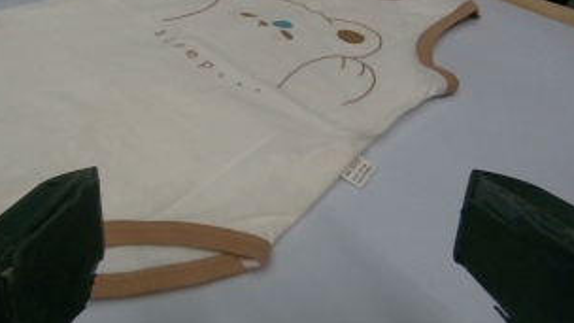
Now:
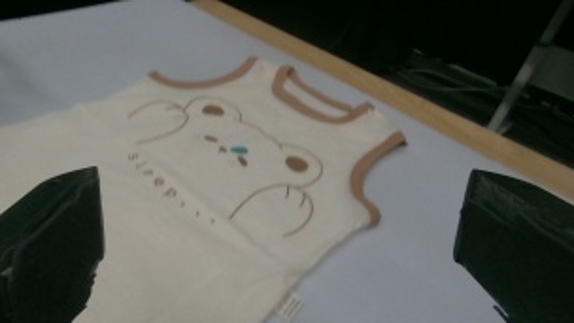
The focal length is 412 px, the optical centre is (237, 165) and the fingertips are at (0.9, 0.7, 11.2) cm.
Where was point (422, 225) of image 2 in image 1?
[508, 92]
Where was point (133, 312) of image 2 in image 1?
[171, 179]
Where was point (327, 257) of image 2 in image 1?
[399, 123]
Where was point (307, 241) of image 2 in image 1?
[373, 108]
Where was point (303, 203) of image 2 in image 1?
[363, 72]
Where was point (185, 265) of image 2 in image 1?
[230, 132]
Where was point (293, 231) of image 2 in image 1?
[355, 99]
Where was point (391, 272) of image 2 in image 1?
[479, 138]
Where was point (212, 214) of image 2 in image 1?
[256, 84]
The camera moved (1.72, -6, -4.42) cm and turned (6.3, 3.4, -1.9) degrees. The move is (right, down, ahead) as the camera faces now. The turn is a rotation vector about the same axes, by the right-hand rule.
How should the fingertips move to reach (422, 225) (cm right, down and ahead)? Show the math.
Match in image 1: (508, 92)
Lens distortion: small
With the camera's turn undone = (508, 92) rotated by (-6.3, -3.4, 1.9) degrees = (473, 148)
Shift in y = 148 - 225 = -77 px
Pixels from centre = 148 - 165 = -17 px
Depth = (focal length × move down - pixels from centre × move ahead) / shift = (412 × (-6) - (-17) × (-4.42)) / (-77) = (-2472 - 75.14) / (-77) = -2547.14 / (-77) = 33.1 cm
Right of the camera = (x - centre x) × depth / focal length = (422 - 237) × 33.1 / 412 = 14.9 cm
Down from the camera = (y - centre y) × depth / focal length = (225 - 165) × 33.1 / 412 = 4.8 cm
Offset = (right, down, depth) - fingertips = (14.9, 4.8, 33.1) - (0.9, 0.7, 11.2) = (14.0, 4.1, 21.9) cm
If I closed now, would that point be between the fingertips? no
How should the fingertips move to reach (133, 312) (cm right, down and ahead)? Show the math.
Match in image 1: (171, 179)
Lens distortion: small
With the camera's turn undone = (171, 179) rotated by (-6.3, -3.4, 1.9) degrees = (144, 222)
Shift in y = 222 - 312 = -90 px
Pixels from centre = 222 - 165 = 57 px
Depth = (focal length × move down - pixels from centre × move ahead) / shift = (412 × (-6) - 57 × (-4.42)) / (-90) = (-2472 - (-251.94)) / (-90) = -2220.06 / (-90) = 24.7 cm
Right of the camera = (x - centre x) × depth / focal length = (133 - 237) × 24.7 / 412 = -6.2 cm
Down from the camera = (y - centre y) × depth / focal length = (312 - 165) × 24.7 / 412 = 8.8 cm
Offset = (right, down, depth) - fingertips = (-6.2, 8.8, 24.7) - (0.9, 0.7, 11.2) = (-7.1, 8.1, 13.5) cm
If I closed now, would that point be between the fingertips? no
